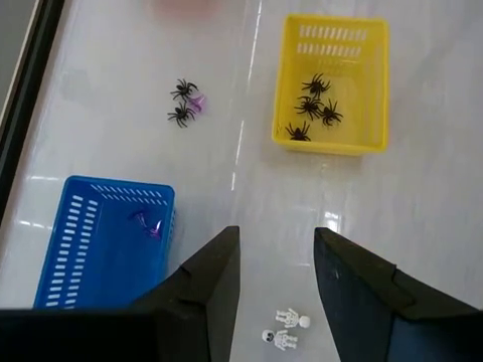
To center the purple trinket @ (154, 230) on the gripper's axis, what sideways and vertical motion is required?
115 mm left, 116 mm down.
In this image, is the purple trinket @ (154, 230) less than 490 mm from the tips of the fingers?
Yes.
